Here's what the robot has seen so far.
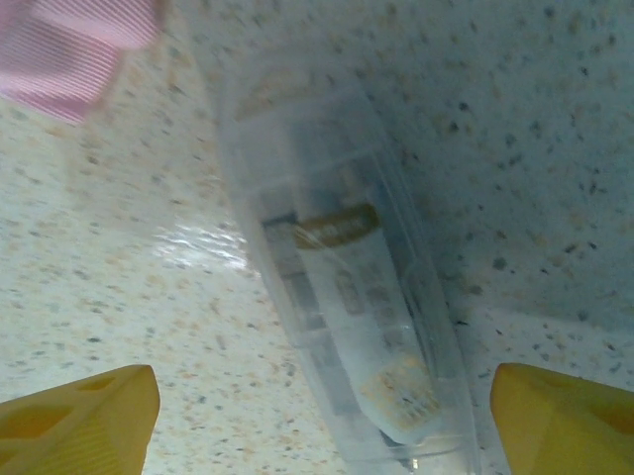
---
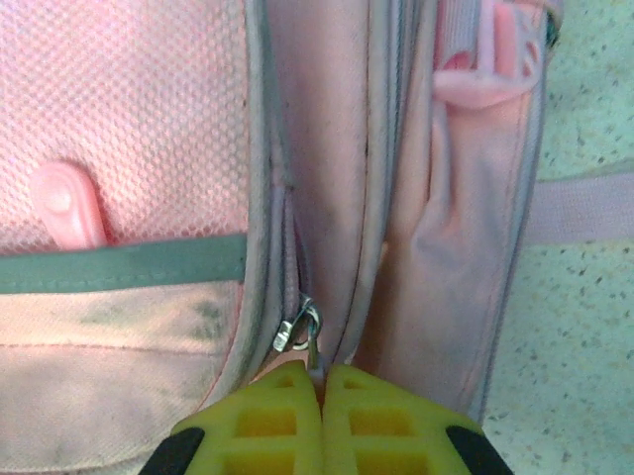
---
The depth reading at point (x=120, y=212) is 3.4 inches.
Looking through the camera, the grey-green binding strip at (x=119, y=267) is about 3.4 inches away.
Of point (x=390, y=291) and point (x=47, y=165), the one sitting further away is point (x=390, y=291).
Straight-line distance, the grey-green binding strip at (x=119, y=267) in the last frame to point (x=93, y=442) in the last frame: 1.9 inches.
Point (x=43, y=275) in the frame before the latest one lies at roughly 5.7 inches from the camera.
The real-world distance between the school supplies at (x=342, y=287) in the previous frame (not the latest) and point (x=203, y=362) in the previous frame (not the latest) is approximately 2.9 inches.
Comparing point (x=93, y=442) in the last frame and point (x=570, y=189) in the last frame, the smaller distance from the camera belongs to point (x=93, y=442) in the last frame.
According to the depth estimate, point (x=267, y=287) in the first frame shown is 4.9 inches from the camera.
